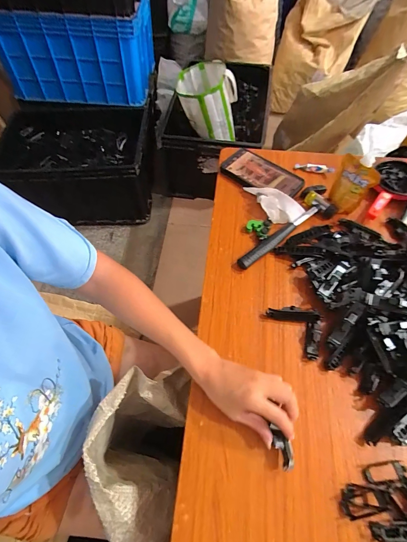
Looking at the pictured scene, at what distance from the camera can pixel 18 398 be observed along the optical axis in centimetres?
27.6

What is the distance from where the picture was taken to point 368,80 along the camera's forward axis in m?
1.16

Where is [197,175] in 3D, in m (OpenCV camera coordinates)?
(-0.030, -0.435, 1.384)

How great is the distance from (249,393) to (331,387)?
140 millimetres

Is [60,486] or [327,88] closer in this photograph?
[60,486]

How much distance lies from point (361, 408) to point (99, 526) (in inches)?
17.92

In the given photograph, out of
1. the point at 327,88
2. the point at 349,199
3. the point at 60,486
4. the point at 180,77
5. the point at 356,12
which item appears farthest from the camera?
the point at 356,12

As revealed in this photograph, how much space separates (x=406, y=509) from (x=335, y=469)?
0.08m

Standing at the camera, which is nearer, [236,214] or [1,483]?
[1,483]

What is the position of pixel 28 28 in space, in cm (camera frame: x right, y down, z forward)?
(-68.1, -93.5, 117.3)

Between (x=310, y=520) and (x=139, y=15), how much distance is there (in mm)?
1673

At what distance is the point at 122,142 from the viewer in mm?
1495

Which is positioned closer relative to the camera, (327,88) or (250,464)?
(250,464)

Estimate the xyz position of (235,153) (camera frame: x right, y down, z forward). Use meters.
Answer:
(0.067, -0.252, 0.657)

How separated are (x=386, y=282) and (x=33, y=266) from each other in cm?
46.0

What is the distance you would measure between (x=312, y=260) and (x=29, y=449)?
0.47 meters

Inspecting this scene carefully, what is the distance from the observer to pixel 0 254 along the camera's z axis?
256 millimetres

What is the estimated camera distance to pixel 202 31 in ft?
5.96

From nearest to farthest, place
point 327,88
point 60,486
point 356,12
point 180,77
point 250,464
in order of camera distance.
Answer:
1. point 250,464
2. point 60,486
3. point 180,77
4. point 327,88
5. point 356,12

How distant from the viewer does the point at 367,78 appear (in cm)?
116.5

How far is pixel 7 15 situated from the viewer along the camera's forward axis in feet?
3.76

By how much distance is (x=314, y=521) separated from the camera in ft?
1.06

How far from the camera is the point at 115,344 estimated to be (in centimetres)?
58.7
